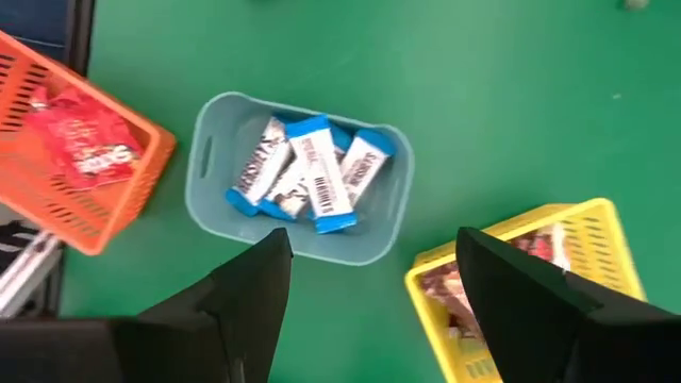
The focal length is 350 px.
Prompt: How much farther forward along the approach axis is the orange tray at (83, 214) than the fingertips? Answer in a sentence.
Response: The fingertips would draw even with the orange tray at (83, 214) after a forward move of 16.9 cm.

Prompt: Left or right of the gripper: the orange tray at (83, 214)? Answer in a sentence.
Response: To grasp the orange tray at (83, 214), the jaws have to slide left.

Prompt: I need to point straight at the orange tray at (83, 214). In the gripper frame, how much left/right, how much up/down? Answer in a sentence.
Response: The in-plane displacement from the gripper axis to the orange tray at (83, 214) amounts to 22.6 cm left and 6.4 cm down.

